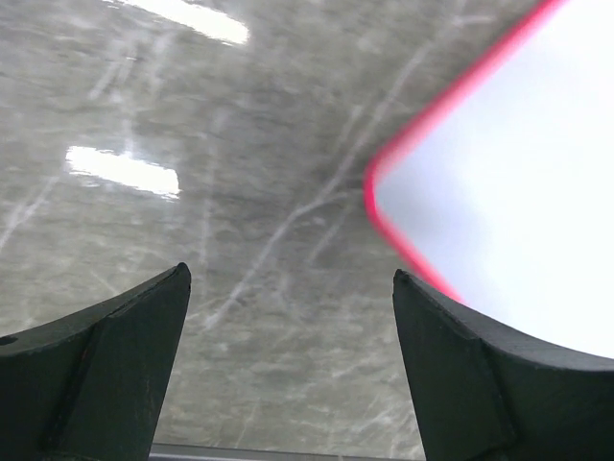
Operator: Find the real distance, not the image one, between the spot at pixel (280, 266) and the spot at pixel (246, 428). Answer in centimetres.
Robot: About 15.5 cm.
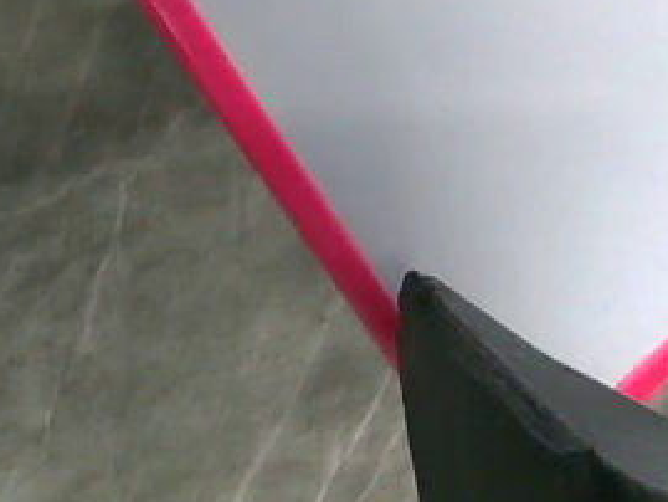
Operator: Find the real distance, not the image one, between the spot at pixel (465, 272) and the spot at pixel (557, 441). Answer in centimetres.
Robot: About 7.1 cm.
